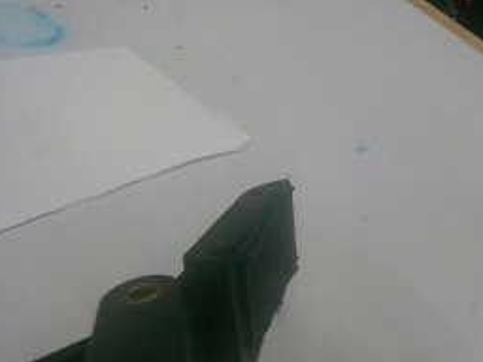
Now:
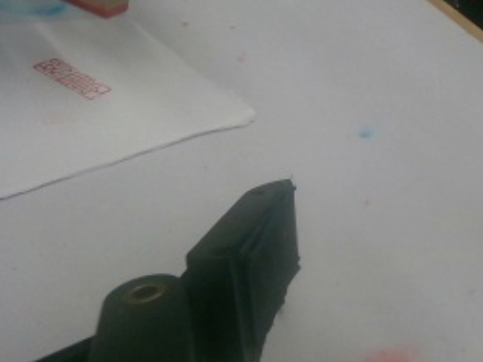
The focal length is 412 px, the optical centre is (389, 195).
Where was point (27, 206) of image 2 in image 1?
[22, 238]
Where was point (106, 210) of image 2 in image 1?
[102, 238]
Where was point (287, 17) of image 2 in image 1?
[281, 35]
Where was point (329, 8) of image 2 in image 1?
[322, 24]
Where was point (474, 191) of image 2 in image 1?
[473, 201]
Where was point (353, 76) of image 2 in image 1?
[348, 90]
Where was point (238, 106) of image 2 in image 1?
[233, 127]
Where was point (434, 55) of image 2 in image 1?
[430, 65]
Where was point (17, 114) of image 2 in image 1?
[13, 146]
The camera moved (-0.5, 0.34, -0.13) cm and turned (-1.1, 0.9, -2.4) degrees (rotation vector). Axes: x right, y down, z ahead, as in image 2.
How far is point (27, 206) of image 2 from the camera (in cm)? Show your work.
Match in image 1: (22, 238)
Lens distortion: small
Corrected for the turn = (22, 238) rotated by (1.1, -0.9, 2.4) degrees = (9, 215)
Disparity in x = 9 - 27 = -18 px
Pixels from centre = 9 - 389 = -380 px
Depth = (focal length * move right - pixels from centre * move ahead) / disparity = (412 * (-0.5) - (-380) * (-0.13)) / (-18) = (-206 - 49.4) / (-18) = -255.4 / (-18) = 14.2 cm
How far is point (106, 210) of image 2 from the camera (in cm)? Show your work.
Match in image 1: (102, 238)
Lens distortion: small
Corrected for the turn = (102, 238) rotated by (1.1, -0.9, 2.4) degrees = (91, 218)
Disparity in x = 91 - 106 = -15 px
Pixels from centre = 91 - 389 = -298 px
Depth = (focal length * move right - pixels from centre * move ahead) / disparity = (412 * (-0.5) - (-298) * (-0.13)) / (-15) = (-206 - 38.74) / (-15) = -244.74 / (-15) = 16.3 cm
